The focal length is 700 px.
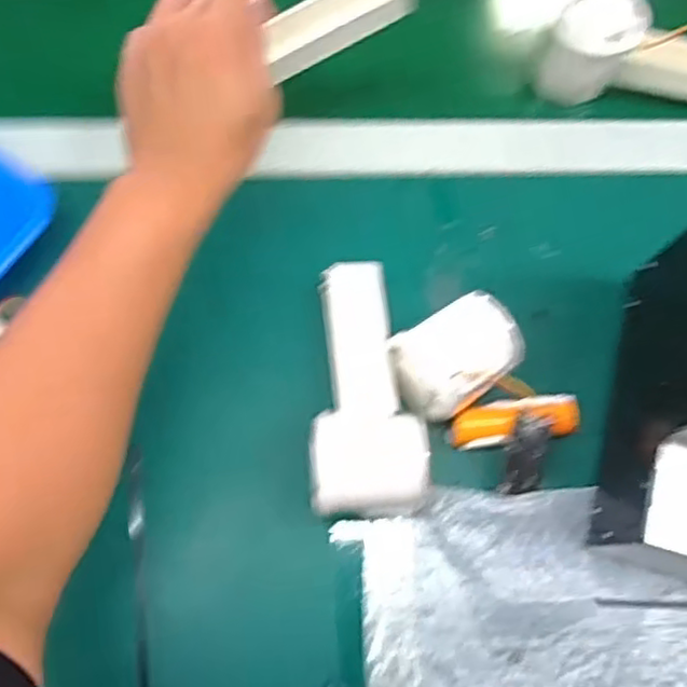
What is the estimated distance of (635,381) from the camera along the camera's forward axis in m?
0.432

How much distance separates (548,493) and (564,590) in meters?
0.055

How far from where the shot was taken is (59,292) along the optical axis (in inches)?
12.60

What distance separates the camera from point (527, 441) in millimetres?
420

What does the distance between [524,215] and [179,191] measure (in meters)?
0.245

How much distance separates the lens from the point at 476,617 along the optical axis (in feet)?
1.333

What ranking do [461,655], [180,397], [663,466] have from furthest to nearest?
[180,397] > [461,655] > [663,466]

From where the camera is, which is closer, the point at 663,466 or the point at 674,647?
the point at 663,466

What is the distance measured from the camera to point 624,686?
0.401 metres

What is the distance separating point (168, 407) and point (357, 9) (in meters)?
0.267

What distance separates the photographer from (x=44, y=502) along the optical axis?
291 millimetres

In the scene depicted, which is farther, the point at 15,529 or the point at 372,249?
the point at 372,249

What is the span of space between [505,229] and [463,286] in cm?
4.7

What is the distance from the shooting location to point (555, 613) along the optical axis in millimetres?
406

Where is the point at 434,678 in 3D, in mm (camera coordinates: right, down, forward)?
(49, 190, 394)

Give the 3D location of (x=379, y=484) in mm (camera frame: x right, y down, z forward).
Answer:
(18, 78, 385)

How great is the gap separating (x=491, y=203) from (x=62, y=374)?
1.008ft

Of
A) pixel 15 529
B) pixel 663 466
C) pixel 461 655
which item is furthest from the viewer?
pixel 461 655

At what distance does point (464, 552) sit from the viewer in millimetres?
411

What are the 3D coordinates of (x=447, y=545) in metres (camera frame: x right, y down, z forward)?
(0.059, 0.120, 0.415)

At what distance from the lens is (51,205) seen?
432 mm

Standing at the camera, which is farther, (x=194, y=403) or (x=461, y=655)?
(x=194, y=403)

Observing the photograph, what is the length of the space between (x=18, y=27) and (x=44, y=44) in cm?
2.7
